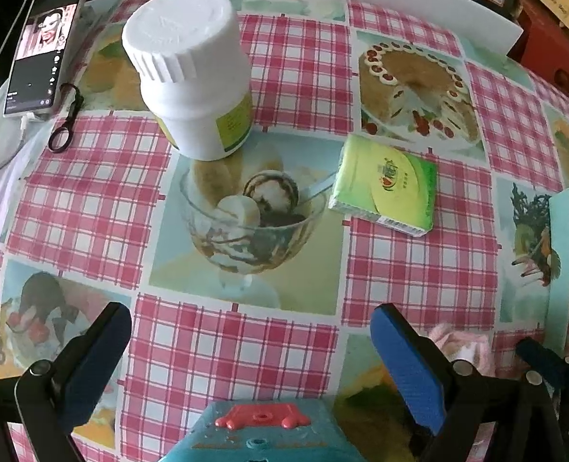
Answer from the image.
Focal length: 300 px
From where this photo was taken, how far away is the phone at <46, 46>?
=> 170 millimeters
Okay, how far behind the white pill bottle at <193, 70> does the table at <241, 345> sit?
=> 59 millimeters
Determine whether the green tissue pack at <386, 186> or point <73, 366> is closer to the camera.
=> Point <73, 366>
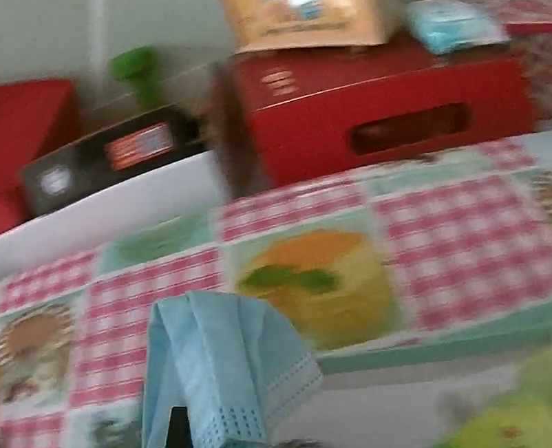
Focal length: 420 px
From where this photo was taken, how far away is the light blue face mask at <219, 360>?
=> 109 millimeters
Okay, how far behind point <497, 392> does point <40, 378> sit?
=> 87 millimeters
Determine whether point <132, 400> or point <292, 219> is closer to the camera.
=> Point <132, 400>
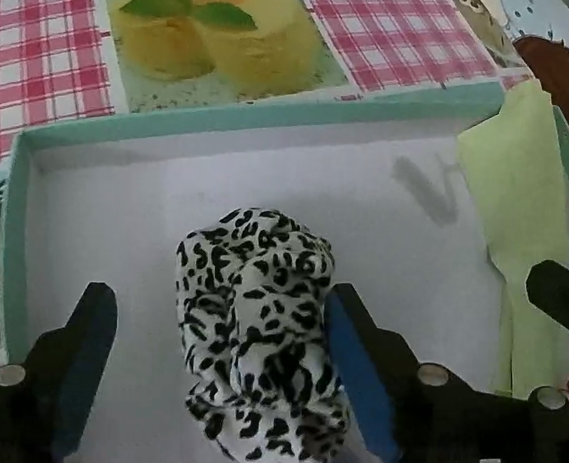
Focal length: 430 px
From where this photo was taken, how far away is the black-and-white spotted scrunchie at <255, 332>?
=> 124 millimeters
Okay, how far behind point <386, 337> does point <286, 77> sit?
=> 110 millimeters
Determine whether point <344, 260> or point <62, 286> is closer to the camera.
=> Point <62, 286>
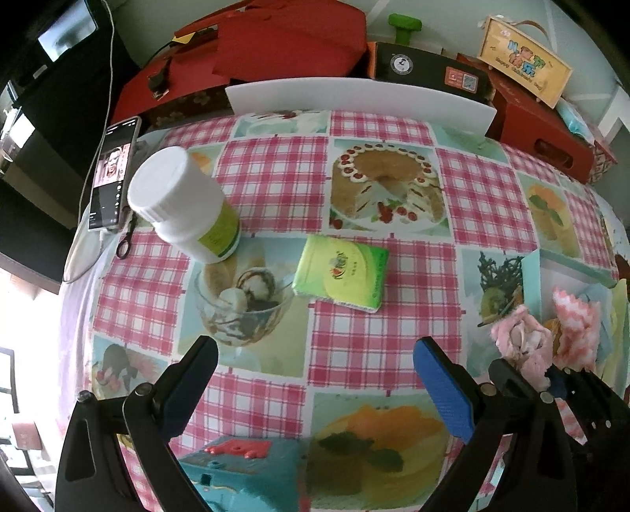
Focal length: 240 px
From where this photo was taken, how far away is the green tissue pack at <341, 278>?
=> 170 millimeters
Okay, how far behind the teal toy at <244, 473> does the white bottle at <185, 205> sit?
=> 45 millimeters
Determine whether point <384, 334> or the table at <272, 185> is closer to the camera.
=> Point <384, 334>
